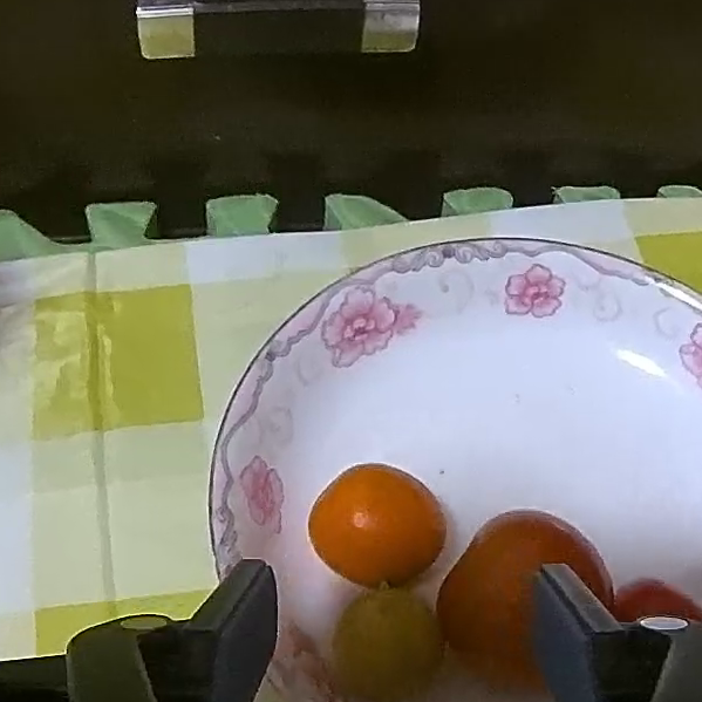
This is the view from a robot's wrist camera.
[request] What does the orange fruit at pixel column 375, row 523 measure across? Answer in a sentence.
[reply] The orange fruit at pixel column 375, row 523 measures 3.2 centimetres across.
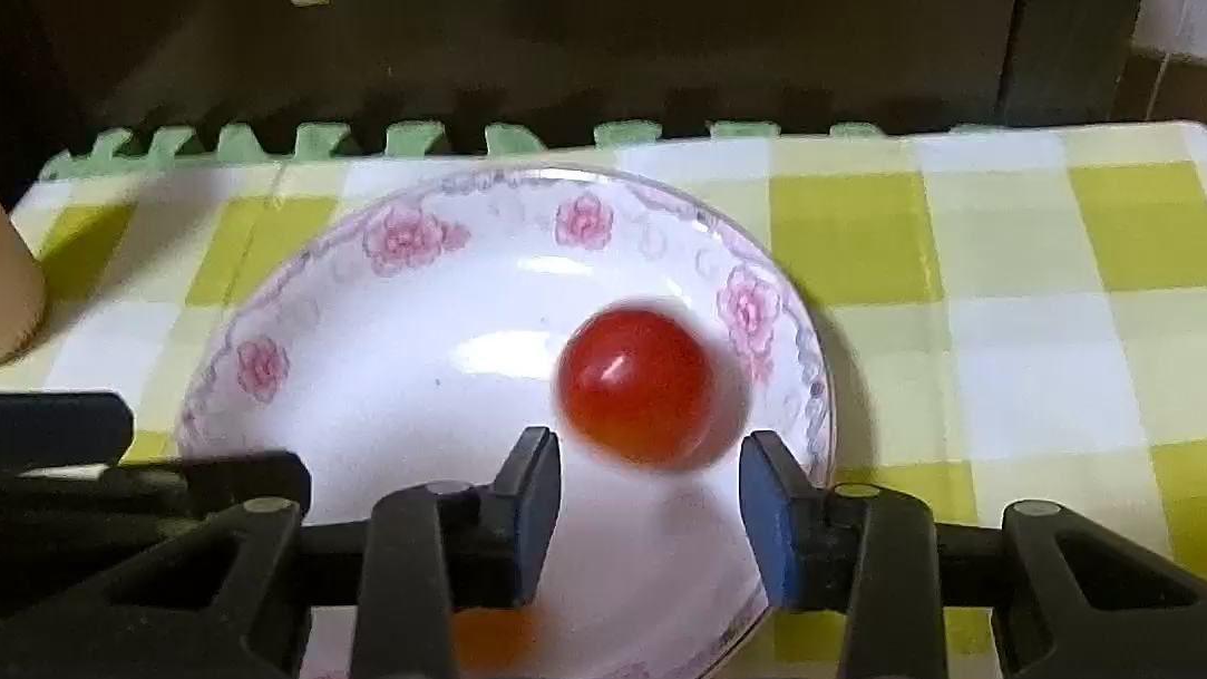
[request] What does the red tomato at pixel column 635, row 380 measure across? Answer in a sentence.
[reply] The red tomato at pixel column 635, row 380 measures 4.1 centimetres across.
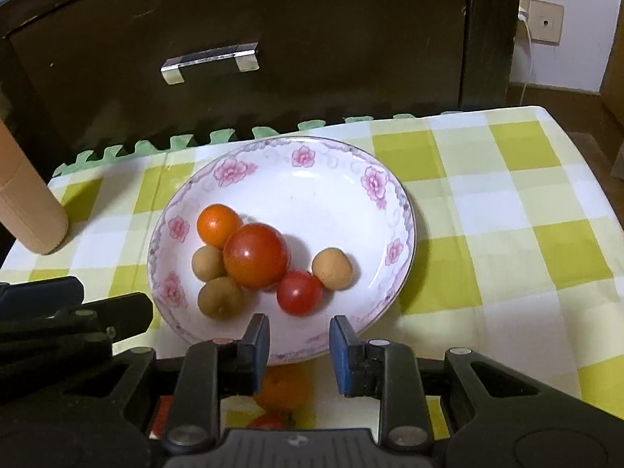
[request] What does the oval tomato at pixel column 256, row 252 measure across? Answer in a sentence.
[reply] The oval tomato at pixel column 256, row 252 measures 4.1 centimetres across.
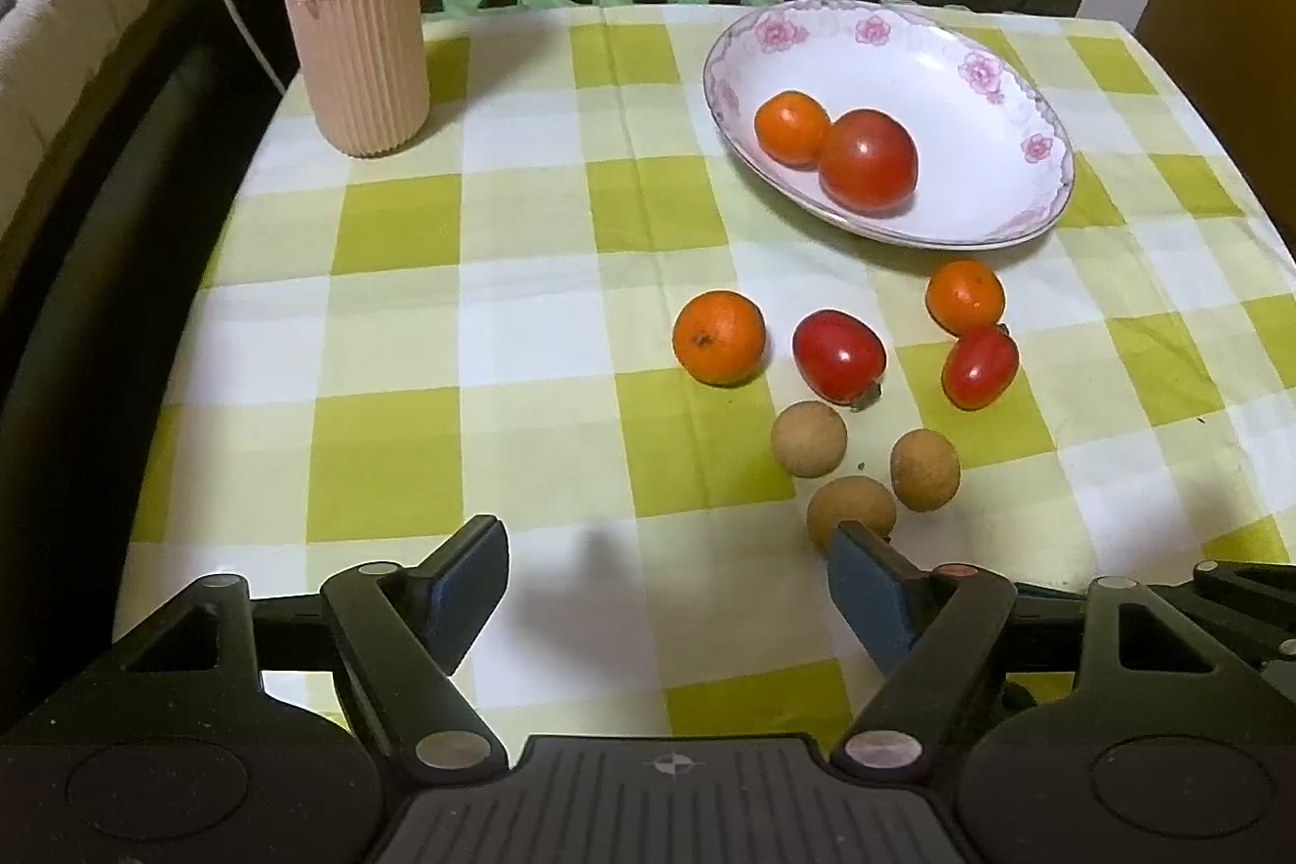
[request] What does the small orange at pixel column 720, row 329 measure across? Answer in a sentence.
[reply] The small orange at pixel column 720, row 329 measures 3.2 centimetres across.
